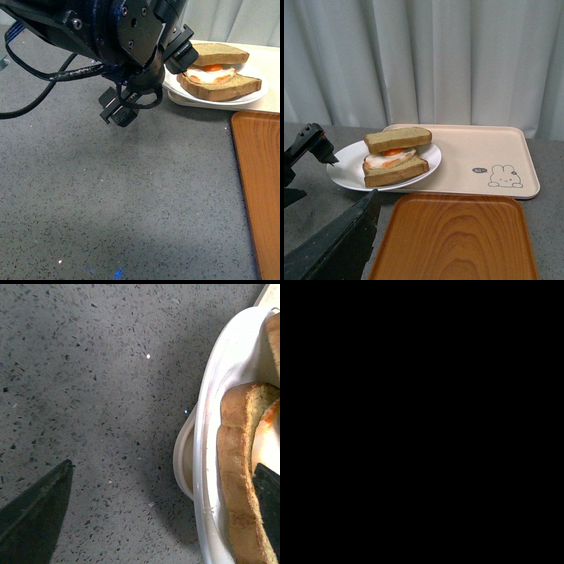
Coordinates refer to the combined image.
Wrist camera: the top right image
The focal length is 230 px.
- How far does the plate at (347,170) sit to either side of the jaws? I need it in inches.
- left 8.9 inches
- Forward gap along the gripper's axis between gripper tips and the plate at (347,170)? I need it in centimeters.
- 31.0 centimeters
